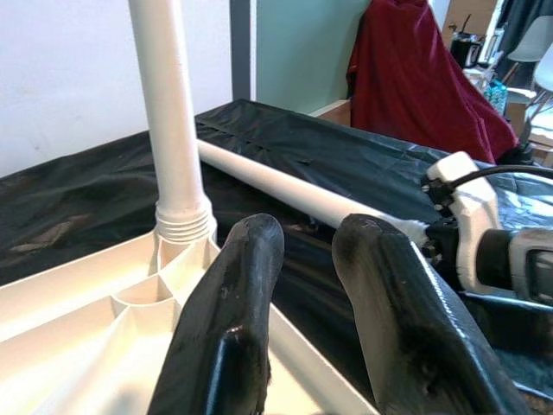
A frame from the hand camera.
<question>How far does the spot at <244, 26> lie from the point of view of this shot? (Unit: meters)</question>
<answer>0.733 meters.</answer>
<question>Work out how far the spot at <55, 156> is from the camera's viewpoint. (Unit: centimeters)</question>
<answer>44.7 centimeters.</answer>
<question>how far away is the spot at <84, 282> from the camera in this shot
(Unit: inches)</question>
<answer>10.4 inches.</answer>
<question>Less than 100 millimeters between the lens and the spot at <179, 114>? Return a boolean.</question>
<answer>False</answer>
